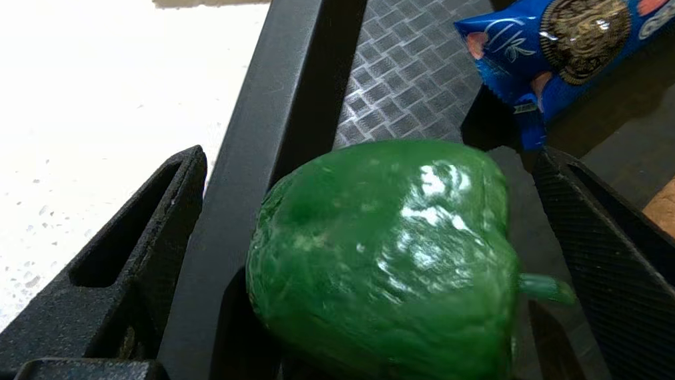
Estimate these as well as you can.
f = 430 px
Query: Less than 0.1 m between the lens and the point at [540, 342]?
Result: no
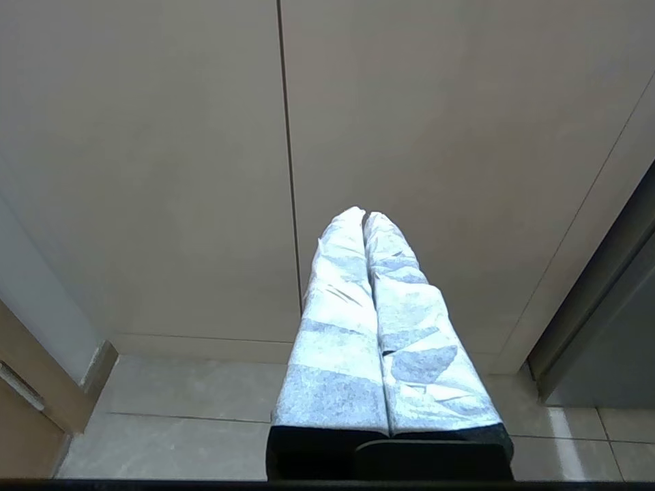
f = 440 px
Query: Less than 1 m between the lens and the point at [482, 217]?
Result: yes
